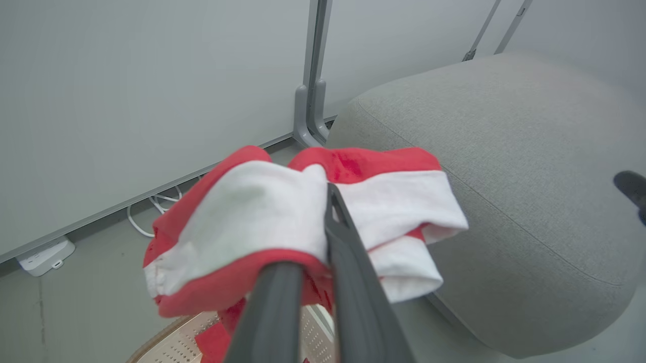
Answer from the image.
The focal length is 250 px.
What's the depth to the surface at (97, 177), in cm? I'd say 49.6 cm.
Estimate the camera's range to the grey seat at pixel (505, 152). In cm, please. Roughly 39.7 cm.
